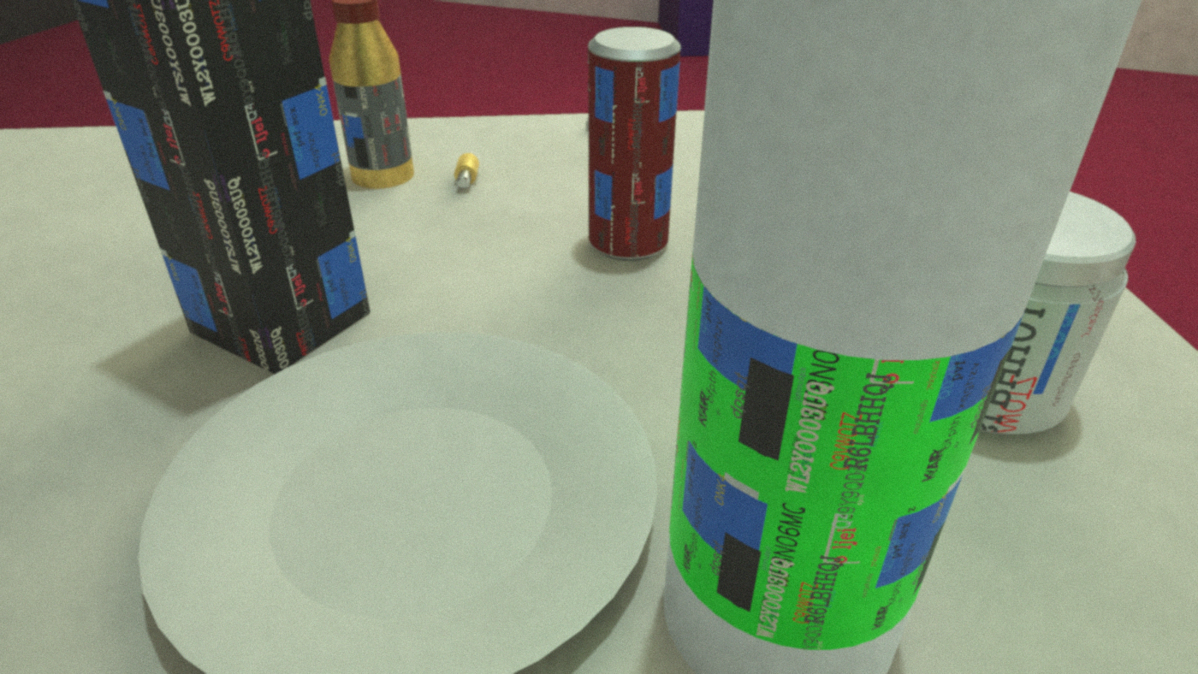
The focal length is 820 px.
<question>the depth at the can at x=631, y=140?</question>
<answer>About 47.4 cm.</answer>
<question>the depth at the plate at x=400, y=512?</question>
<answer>About 34.8 cm.</answer>
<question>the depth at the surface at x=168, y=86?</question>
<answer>About 34.7 cm.</answer>
